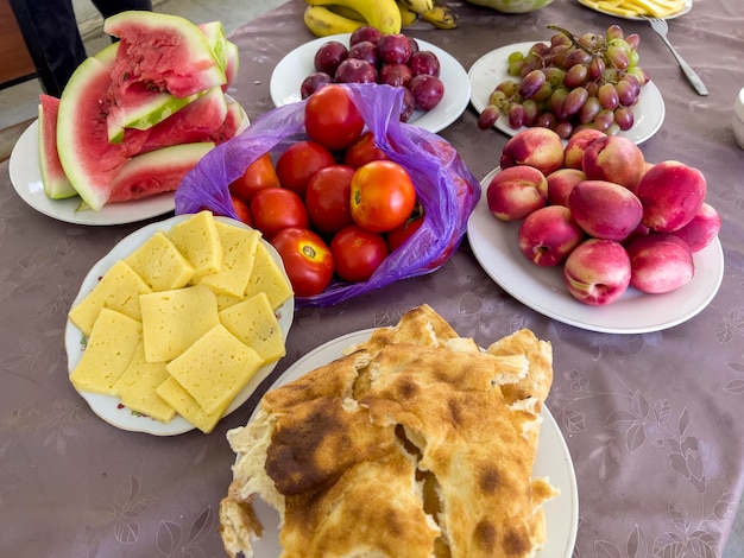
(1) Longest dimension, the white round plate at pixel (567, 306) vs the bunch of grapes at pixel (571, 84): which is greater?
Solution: The white round plate comes out bigger.
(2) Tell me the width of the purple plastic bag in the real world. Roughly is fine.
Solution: I'd estimate 10 in.
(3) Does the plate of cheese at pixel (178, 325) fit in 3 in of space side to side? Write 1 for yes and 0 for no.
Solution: 0
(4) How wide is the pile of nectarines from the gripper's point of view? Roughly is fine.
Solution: My estimate is 8 in.
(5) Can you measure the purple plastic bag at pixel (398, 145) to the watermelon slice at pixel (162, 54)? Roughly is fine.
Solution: It's about 10 in.
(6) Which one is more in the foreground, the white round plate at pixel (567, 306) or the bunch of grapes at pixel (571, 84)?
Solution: The white round plate is in front.
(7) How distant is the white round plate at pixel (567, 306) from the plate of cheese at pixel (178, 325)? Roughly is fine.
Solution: approx 14 in
